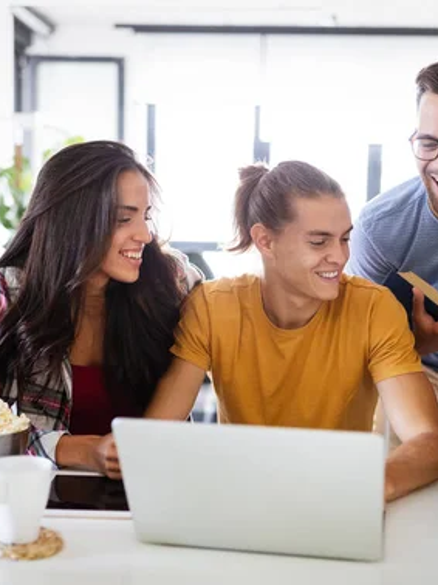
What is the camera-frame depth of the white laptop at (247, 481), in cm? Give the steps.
Edges: (122, 483), (383, 498)
Actual size across the line of sight ≈ 32.5 cm
Size in the image = sqrt((383 - 122)^2 + (498 - 483)^2) = 261 px
Focal length ≈ 820 px
Distance = focal length * actual size / size in the image = 820 * 32.5 / 261 = 102.1 cm
